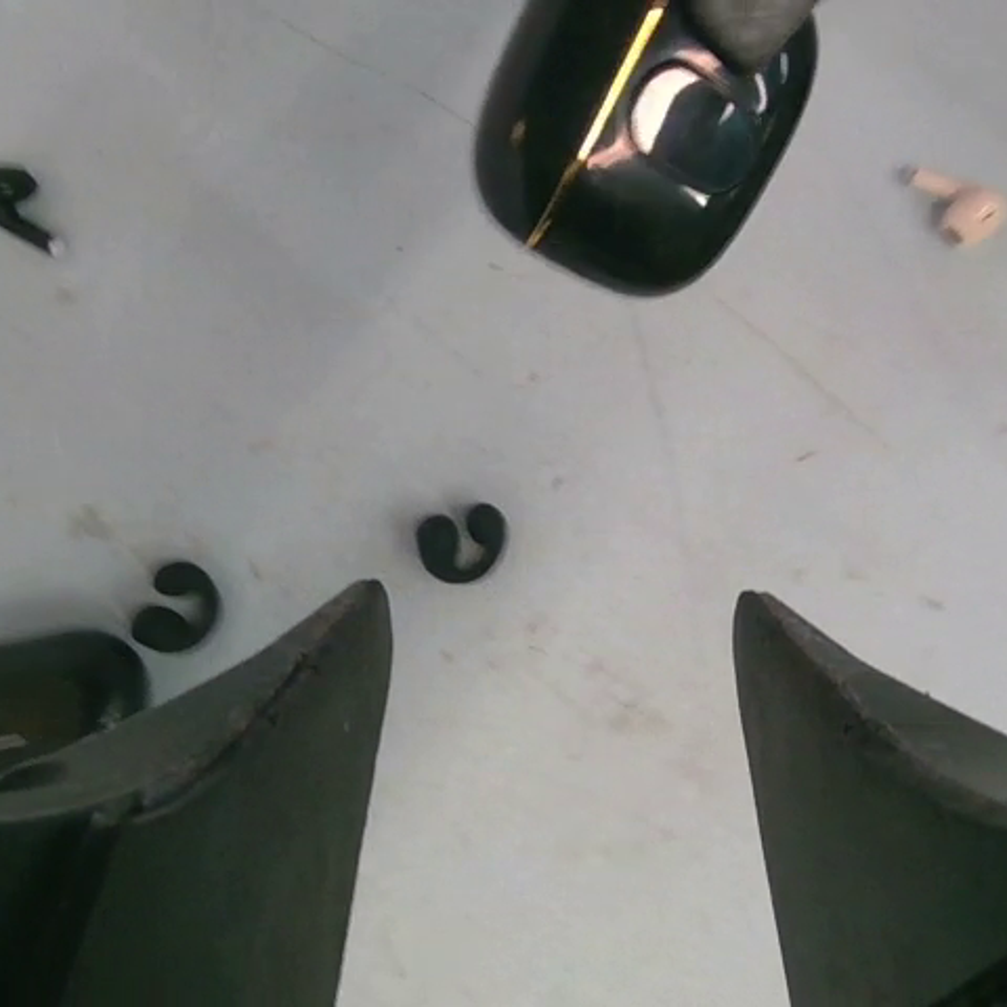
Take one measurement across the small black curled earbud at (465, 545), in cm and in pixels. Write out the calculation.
Actual size ≈ 2.6 cm
Endpoints: (420, 557), (507, 535)
Size in the image = sqrt((507 - 420)^2 + (557 - 535)^2) = 90 px
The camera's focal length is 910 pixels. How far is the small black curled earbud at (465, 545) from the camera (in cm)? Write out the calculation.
Depth = focal length * actual size / size in the image = 910 * 2.6 / 90 = 26.3 cm
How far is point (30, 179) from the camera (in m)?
0.274
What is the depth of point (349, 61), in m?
0.285
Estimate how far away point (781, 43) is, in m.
0.119
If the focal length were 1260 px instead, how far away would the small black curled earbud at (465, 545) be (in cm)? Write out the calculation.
Depth = focal length * actual size / size in the image = 1260 * 2.6 / 90 = 36.4 cm
